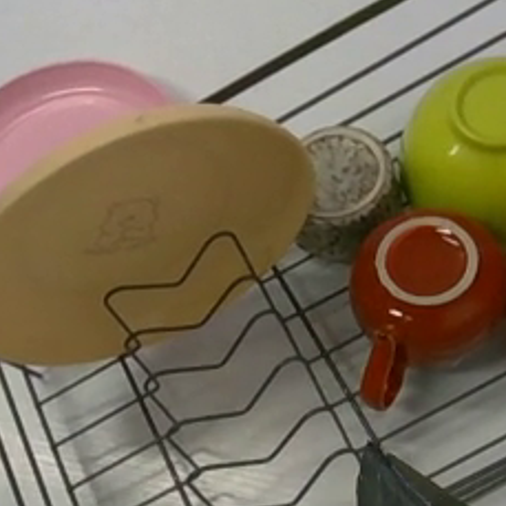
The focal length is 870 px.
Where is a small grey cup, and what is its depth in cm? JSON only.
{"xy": [354, 188], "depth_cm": 48.3}
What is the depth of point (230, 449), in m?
0.516
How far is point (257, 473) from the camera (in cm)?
50.7
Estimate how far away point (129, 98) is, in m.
0.628
